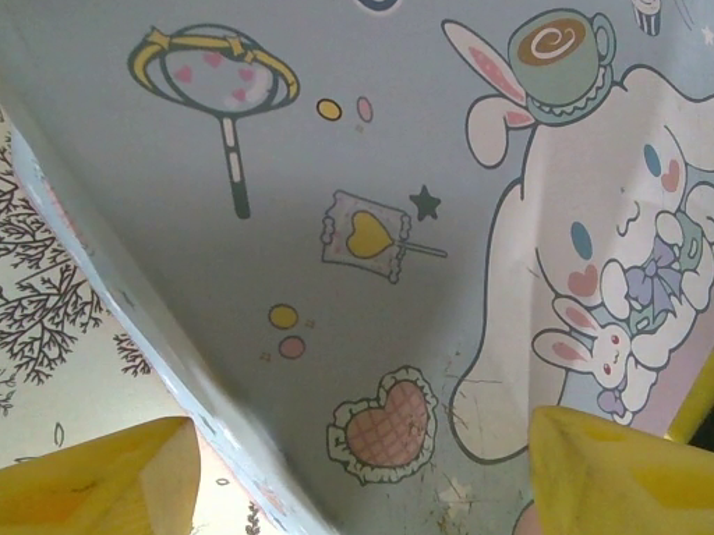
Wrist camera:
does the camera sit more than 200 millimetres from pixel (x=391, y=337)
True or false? False.
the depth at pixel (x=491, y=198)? Looks like 99 millimetres.
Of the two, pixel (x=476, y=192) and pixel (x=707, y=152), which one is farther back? Pixel (x=707, y=152) is farther.
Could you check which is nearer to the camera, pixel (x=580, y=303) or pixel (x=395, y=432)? Pixel (x=395, y=432) is the nearer one.
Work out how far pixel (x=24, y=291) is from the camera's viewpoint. Roughly 120 millimetres from the viewpoint.
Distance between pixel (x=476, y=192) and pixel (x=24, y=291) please Roughly 100 millimetres in a straight line.
